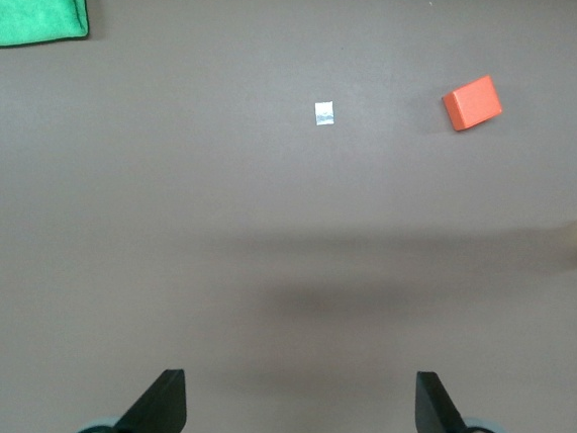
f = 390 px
What's the lateral misalignment of the orange cube at (472, 103) relative to the jaws? [centimeters] Format: JSON Use signs: + is right.
Answer: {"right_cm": 18.9}
Please tell me how far I should go up or down in the tool frame to center on the orange cube at (472, 103). [centimeters] Format: JSON Use signs: + is down.
Answer: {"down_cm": -19.2}
